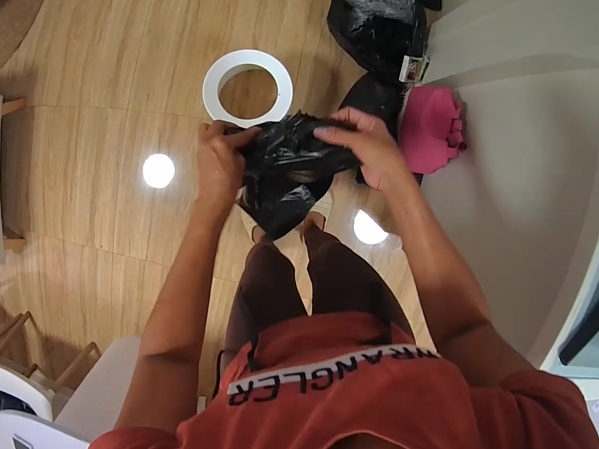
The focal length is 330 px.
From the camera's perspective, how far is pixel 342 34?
2.846 ft

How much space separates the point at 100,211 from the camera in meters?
1.139

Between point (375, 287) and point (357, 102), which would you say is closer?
point (375, 287)

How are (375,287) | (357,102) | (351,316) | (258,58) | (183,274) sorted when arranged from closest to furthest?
1. (183,274)
2. (351,316)
3. (375,287)
4. (258,58)
5. (357,102)

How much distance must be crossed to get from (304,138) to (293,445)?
1.066 feet

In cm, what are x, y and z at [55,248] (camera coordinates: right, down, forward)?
(-108.6, 8.0, 116.2)

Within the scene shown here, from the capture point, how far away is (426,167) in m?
0.821

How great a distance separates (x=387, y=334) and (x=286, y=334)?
14.8 centimetres

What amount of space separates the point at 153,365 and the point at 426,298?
0.325 m

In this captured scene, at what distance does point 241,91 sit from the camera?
105.9 cm

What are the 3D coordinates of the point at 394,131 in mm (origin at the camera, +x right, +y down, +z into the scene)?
(310, -297, 982)

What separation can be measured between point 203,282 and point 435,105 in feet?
2.454

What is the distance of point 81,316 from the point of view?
1.247 m

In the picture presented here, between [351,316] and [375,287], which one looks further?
[375,287]

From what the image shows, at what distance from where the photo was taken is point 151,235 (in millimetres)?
1175

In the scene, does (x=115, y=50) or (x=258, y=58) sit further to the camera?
(x=115, y=50)

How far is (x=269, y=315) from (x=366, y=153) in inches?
12.00

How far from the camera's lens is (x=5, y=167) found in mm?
1026

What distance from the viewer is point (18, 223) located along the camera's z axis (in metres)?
1.102

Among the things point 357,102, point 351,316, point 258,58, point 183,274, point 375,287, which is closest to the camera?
point 183,274

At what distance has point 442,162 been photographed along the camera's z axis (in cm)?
79.1

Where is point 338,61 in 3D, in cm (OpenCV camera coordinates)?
(16.0, -57.8, 105.6)

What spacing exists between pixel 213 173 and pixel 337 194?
2.735 ft
